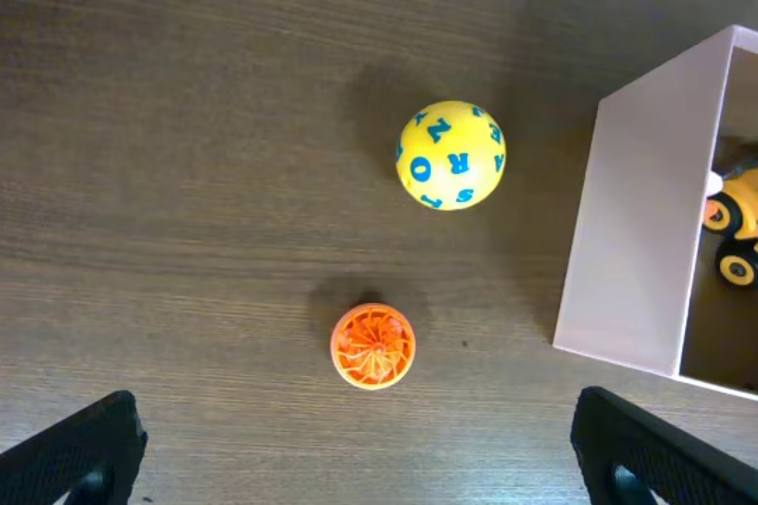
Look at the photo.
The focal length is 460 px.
What is the fingertip distance to the yellow ball? Answer: 186 mm.
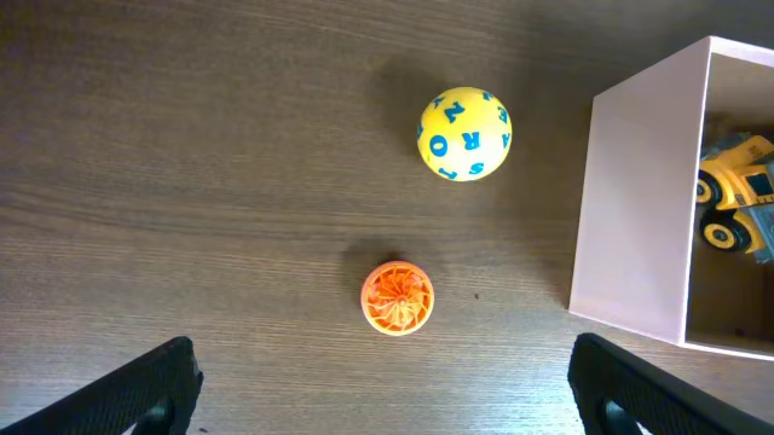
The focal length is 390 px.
What is the fingertip distance to the yellow ball? Answer: 186 mm.
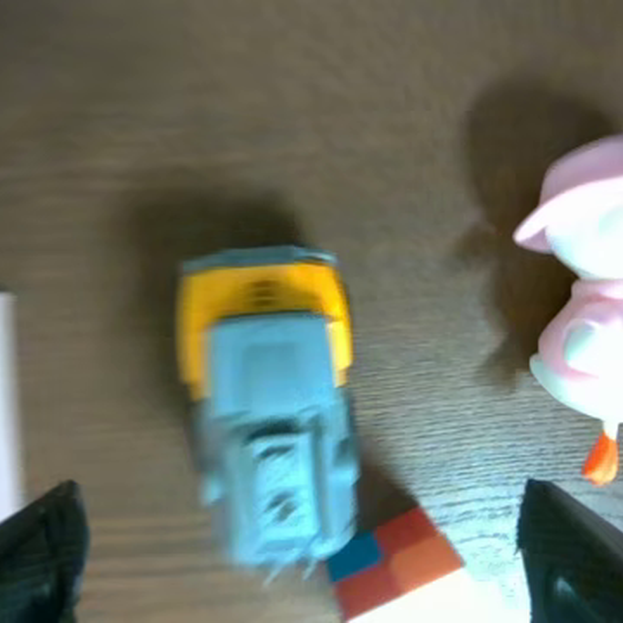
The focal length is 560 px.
What is the fingertip distance to the pink hat? Answer: 169 mm.
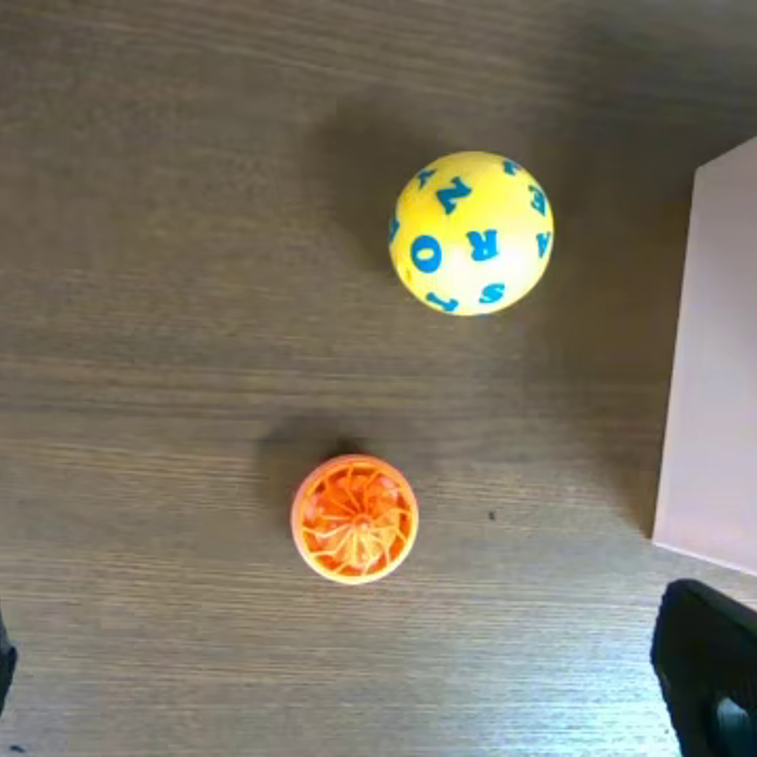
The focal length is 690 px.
What is the fingertip distance to the yellow ball? Answer: 186 mm.
